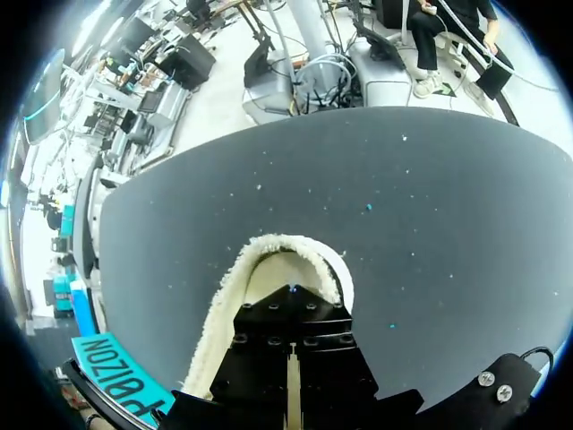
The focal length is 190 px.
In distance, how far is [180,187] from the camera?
0.186 m

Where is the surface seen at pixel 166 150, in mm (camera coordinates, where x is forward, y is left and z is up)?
(1282, 1115, 625)

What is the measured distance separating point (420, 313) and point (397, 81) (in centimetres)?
84.3

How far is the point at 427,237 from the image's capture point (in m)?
0.108

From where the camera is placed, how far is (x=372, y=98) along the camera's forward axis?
656mm

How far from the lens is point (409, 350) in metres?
0.099

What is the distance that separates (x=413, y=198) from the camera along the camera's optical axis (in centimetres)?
11.5

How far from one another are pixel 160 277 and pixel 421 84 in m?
1.465

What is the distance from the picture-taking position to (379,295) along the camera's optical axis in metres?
0.114

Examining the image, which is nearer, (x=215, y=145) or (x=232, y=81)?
(x=215, y=145)

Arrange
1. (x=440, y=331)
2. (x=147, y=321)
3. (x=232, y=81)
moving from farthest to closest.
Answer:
(x=232, y=81) > (x=147, y=321) > (x=440, y=331)

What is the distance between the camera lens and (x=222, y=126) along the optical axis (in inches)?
46.07

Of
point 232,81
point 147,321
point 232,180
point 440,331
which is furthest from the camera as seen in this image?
point 232,81

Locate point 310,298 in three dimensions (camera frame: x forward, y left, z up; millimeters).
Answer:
(94, -8, -41)

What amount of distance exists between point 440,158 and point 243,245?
175mm

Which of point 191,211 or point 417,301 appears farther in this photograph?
point 191,211

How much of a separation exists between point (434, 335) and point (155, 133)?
2255 mm

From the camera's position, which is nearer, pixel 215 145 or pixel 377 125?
pixel 377 125

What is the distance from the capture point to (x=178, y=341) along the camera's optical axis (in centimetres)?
16.6

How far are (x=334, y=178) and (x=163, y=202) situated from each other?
0.668ft

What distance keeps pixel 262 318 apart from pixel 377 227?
92 mm

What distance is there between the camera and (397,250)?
114 millimetres

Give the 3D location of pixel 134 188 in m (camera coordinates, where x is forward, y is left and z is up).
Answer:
(0.235, 0.276, 0.057)
